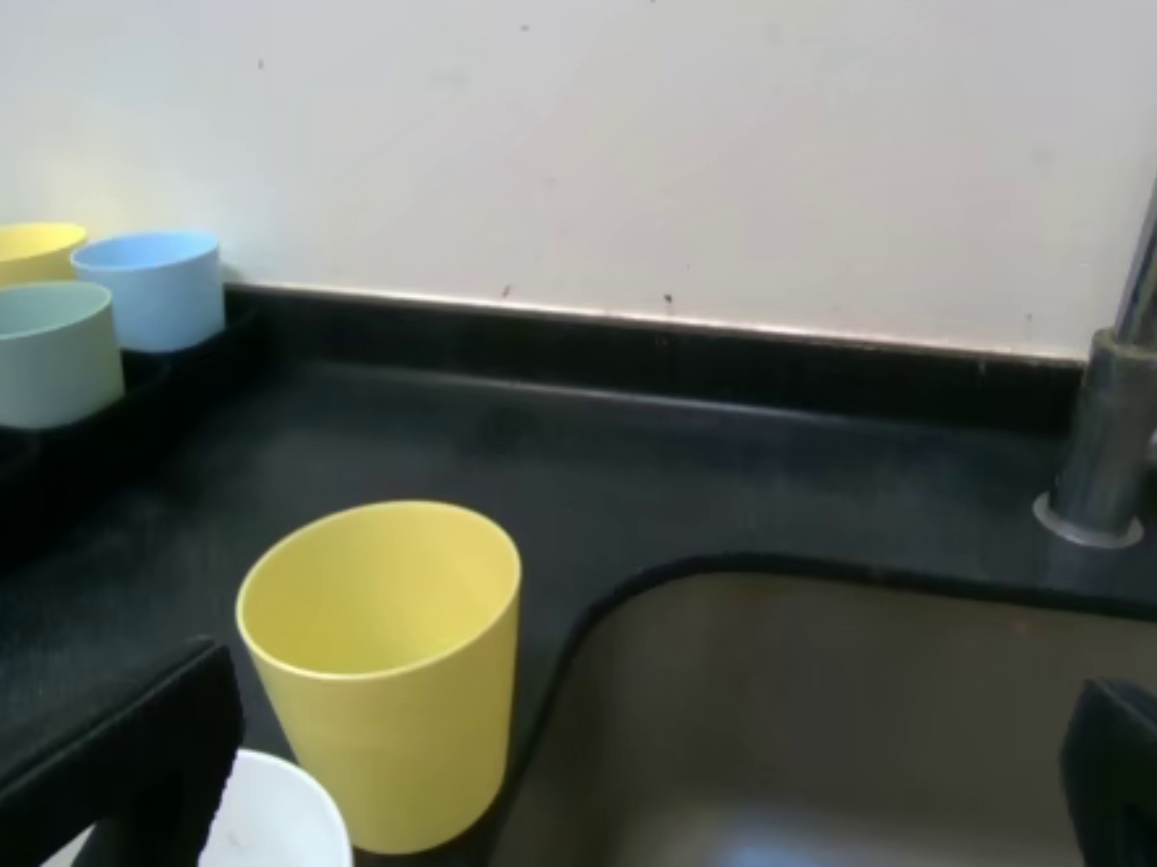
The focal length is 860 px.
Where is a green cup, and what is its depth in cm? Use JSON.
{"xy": [19, 340], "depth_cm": 38.5}
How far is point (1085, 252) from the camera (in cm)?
46.5
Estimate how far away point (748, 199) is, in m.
0.485
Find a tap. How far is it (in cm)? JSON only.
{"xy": [1140, 426], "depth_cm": 38.0}
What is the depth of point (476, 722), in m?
0.243
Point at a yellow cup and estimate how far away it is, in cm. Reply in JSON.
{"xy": [380, 594], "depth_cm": 27.8}
